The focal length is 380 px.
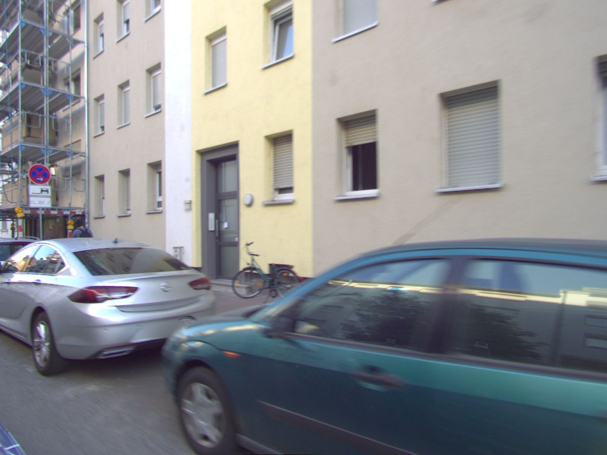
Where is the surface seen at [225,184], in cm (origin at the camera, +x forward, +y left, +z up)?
(931, 194, 103)

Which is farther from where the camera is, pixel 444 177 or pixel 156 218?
pixel 156 218

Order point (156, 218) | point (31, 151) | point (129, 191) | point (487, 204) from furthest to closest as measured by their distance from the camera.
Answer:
point (31, 151)
point (129, 191)
point (156, 218)
point (487, 204)

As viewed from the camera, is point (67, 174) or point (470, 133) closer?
point (470, 133)

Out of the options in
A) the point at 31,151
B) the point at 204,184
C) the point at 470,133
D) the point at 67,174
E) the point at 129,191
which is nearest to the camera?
the point at 470,133

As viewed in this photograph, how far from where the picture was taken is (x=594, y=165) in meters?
4.62

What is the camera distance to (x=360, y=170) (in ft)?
25.1

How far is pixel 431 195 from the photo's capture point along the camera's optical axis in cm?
576

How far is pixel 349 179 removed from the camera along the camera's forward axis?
23.2 ft

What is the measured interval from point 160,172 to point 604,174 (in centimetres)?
1000

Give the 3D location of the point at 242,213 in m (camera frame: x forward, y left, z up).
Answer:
(8.26, 1.34, 0.29)

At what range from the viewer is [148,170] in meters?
10.9

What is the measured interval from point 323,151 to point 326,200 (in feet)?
2.88

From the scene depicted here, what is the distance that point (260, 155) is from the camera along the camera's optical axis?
7907 mm

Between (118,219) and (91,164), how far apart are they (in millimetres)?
2833

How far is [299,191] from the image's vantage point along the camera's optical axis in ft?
23.9

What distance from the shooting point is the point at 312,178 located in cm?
710

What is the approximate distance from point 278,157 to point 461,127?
11.9 ft

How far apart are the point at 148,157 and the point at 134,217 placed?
1.88 m

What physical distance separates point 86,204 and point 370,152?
10.4 m

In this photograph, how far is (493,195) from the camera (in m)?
5.27

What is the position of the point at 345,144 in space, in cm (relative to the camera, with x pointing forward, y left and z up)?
(695, -76, 147)

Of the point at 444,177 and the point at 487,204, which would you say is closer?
the point at 487,204
